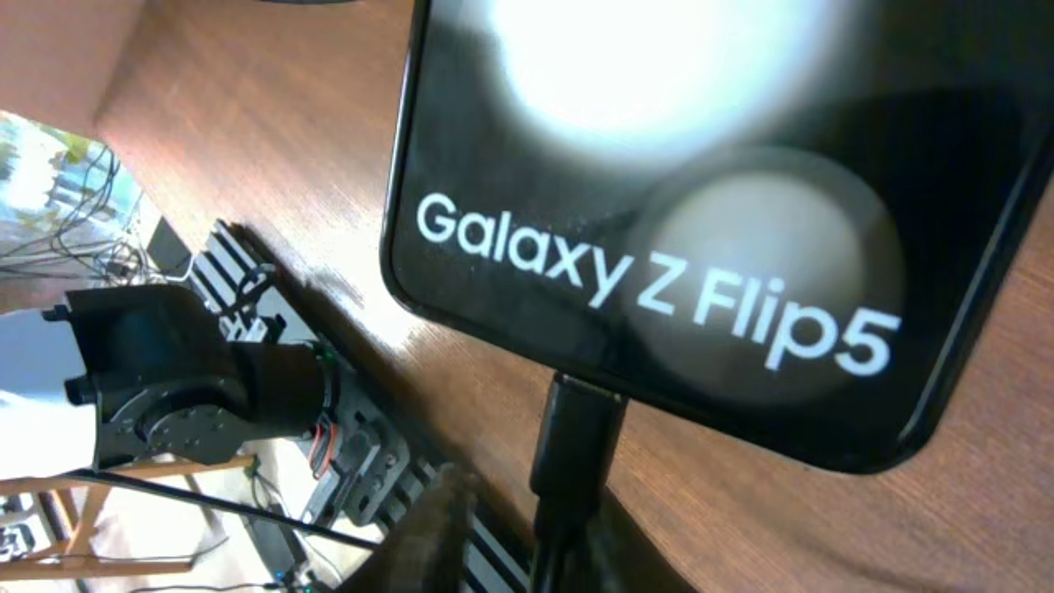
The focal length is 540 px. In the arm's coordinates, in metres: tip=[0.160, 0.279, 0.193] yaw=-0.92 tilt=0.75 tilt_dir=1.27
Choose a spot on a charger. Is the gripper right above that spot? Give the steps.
Charger: at (575, 443)
Going straight down, the gripper lands at: (714, 423)
Gap right in the image ≈ 0.017 m, ignoring height (the point only appears left of the landing spot because of the viewpoint)
Gap up in the image ≈ 0.011 m, ignoring height (the point only appears below the landing spot because of the viewpoint)
Image right, in the arm's axes = (cos(yaw), sin(yaw)) = (cos(-0.92), sin(-0.92)) = (0.606, -0.796)
Image up, in the arm's axes = (-sin(yaw), cos(yaw)) = (0.796, 0.606)
Move = gap right × image right + gap up × image up = 0.017 × (0.606, -0.796) + 0.011 × (0.796, 0.606) = (0.019, -0.007) m
Target = tip + move = (0.160, 0.279) + (0.019, -0.007) = (0.179, 0.272) m
Distance to move = √(0.019² + (-0.007)²) = 0.02025 m
Lined up (within 0.02 m)? 0.02025 ≥ 0.02, so no
